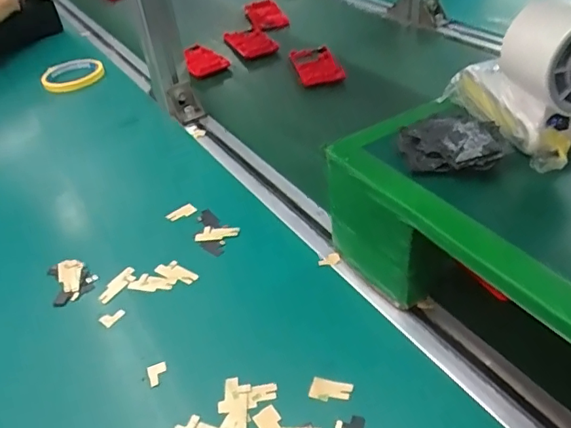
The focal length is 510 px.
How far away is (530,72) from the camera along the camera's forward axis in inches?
13.47

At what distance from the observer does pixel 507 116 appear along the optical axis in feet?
1.135

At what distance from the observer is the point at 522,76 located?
0.344 meters

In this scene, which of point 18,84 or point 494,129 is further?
point 18,84

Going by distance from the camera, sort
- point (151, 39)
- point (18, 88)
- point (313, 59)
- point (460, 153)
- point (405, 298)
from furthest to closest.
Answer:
point (18, 88)
point (313, 59)
point (151, 39)
point (405, 298)
point (460, 153)

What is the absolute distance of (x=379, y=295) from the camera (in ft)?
1.316

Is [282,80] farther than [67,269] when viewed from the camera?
Yes

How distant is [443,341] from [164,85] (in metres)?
0.475

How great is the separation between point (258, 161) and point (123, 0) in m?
0.768

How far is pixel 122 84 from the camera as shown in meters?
0.738

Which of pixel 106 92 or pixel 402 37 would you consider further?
pixel 402 37

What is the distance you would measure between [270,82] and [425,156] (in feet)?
1.459

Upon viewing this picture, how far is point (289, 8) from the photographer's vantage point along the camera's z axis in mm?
1136

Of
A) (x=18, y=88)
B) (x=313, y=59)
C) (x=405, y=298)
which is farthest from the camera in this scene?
(x=18, y=88)

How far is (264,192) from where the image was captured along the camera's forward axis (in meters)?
0.517

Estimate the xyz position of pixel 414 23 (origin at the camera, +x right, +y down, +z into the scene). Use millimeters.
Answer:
(207, -306, 815)

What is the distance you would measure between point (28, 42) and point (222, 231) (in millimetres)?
659

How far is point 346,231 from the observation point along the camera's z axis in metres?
0.417

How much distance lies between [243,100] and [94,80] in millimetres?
233

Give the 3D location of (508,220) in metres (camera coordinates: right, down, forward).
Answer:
(0.164, 0.005, 0.375)

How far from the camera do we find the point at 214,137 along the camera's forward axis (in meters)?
0.598

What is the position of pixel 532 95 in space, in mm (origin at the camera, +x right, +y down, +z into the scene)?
(168, -81, 347)

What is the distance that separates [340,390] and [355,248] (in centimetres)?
12.0
